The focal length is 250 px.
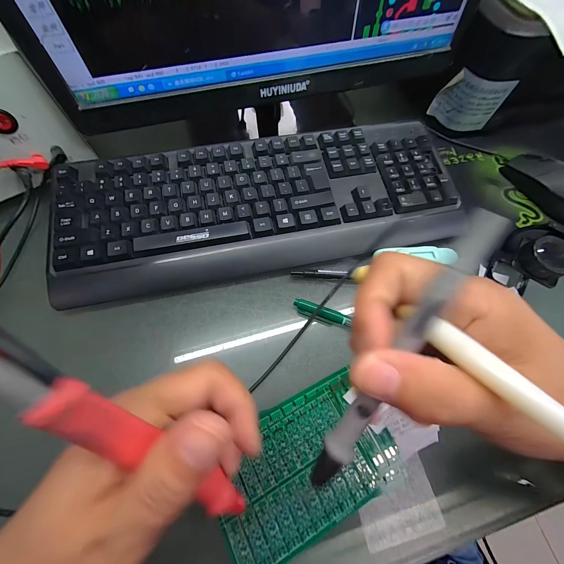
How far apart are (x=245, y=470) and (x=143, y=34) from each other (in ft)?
1.935

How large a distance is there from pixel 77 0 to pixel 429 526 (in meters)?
0.735

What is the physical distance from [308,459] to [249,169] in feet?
0.888

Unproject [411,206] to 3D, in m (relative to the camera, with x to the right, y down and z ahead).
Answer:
(0.143, -0.083, 0.274)

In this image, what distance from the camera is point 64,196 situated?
252 mm

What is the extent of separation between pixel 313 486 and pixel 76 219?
311 millimetres

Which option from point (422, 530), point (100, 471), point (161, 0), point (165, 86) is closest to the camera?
point (100, 471)

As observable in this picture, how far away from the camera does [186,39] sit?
404 millimetres

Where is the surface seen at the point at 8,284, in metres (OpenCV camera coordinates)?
(-0.283, 0.003, 0.258)

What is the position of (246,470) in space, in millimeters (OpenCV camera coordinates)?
(-24, 126, 167)

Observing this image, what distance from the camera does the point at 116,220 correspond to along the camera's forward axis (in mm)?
249

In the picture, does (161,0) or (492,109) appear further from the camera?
(161,0)

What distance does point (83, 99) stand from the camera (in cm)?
23.9

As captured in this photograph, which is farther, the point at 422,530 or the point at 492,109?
the point at 492,109

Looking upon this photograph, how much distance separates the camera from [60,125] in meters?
0.268

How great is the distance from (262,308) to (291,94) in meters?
0.247

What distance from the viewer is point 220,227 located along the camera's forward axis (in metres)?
0.253

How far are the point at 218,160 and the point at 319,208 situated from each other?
125 mm

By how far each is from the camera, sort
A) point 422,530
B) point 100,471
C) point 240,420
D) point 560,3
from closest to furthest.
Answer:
point 100,471 < point 240,420 < point 422,530 < point 560,3

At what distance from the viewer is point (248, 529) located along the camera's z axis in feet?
0.507

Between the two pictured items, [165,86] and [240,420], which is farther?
[165,86]

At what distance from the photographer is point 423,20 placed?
0.267 meters

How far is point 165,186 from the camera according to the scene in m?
0.264
